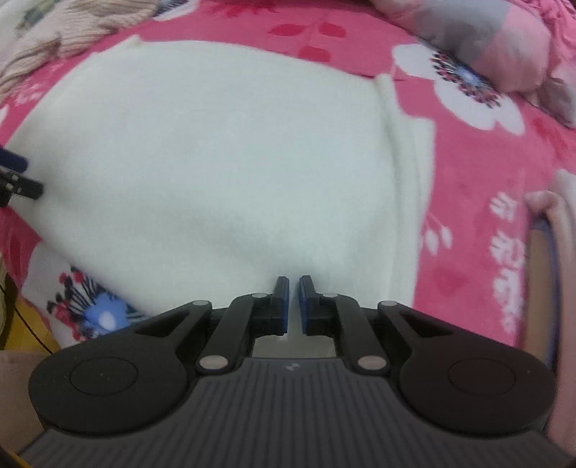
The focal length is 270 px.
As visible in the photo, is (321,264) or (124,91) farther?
(124,91)

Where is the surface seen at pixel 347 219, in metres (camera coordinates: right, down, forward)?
(0.033, -0.005, 0.162)

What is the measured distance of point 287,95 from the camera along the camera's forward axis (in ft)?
0.687

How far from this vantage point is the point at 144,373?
48mm

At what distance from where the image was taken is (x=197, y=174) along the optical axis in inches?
6.68

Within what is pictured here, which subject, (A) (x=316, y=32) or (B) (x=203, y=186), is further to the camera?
(A) (x=316, y=32)

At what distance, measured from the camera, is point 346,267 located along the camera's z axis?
145 mm

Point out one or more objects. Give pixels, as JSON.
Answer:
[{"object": "grey-and-pink quilt", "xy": [496, 43]}]

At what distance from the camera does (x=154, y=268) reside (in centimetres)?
14.1

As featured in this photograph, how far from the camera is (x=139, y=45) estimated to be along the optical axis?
0.250 metres

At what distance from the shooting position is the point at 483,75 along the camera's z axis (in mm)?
277

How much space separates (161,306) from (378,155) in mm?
175

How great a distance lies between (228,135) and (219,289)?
4.38 inches

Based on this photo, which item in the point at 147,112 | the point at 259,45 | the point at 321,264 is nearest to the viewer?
the point at 321,264

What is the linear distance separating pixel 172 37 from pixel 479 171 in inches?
17.91

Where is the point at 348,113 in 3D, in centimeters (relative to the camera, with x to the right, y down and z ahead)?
(4.5, -9.3, 20.3)

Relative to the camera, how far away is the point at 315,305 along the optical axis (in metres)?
0.099

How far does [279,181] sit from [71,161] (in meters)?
0.180
